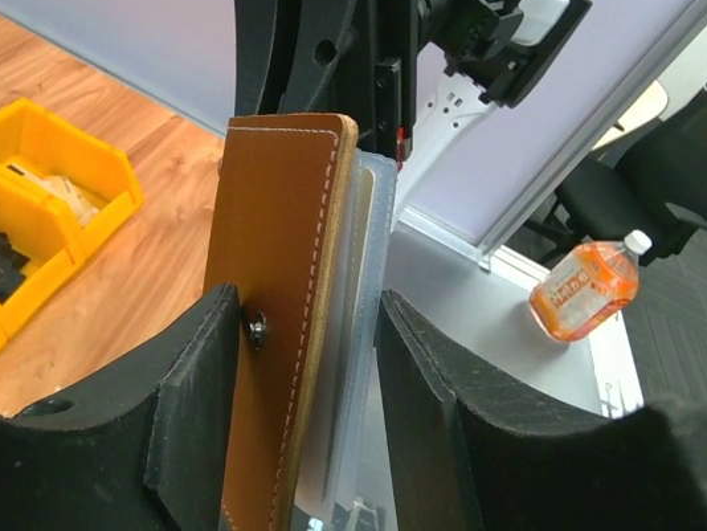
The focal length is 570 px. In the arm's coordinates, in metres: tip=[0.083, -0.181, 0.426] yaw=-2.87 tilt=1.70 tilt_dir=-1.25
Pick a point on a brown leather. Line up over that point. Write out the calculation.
Brown leather: at (287, 152)
Spot straight below the gripper: (305, 290)
Gap right in the image ≈ -0.017 m
Gap up in the image ≈ 0.015 m
Image right, in the arm's axes = (cos(yaw), sin(yaw)) = (cos(-2.87), sin(-2.87)) = (-0.963, -0.268)
Image up, in the arm's axes = (-sin(yaw), cos(yaw)) = (0.268, -0.963)
Move = gap right × image right + gap up × image up = -0.017 × (-0.963, -0.268) + 0.015 × (0.268, -0.963) = (0.020, -0.010) m
New position = tip + move = (0.083, -0.181) + (0.020, -0.010) = (0.103, -0.191) m
Distance to move = √(0.020² + (-0.010)²) = 0.022 m
Lined up before the move (within 0.02 m)? 0.022 ≥ 0.02, so no
